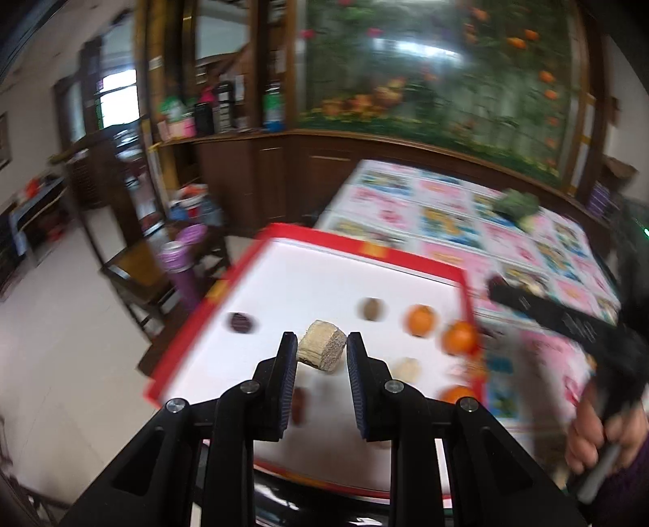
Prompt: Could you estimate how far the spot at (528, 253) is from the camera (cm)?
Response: 37.5 cm, roughly.

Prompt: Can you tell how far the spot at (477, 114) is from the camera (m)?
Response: Approximately 0.982 m.

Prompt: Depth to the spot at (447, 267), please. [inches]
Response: Its depth is about 11.3 in.

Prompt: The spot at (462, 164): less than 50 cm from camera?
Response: no

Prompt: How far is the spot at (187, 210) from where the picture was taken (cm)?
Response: Looks like 143.1 cm.

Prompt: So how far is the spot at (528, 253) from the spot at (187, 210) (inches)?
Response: ~67.3 in

